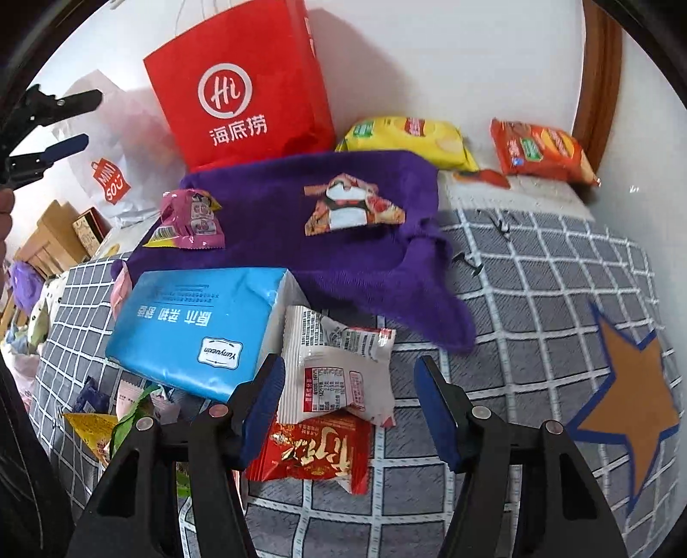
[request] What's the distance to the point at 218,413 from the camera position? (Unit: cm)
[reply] around 6.9 cm
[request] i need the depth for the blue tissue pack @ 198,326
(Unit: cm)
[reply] around 13.6 cm
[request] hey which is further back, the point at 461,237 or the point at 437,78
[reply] the point at 437,78
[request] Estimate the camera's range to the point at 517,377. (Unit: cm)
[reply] around 14.4 cm
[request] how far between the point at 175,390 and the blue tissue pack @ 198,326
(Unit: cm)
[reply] around 8.7 cm
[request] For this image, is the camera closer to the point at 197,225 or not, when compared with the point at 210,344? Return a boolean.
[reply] false
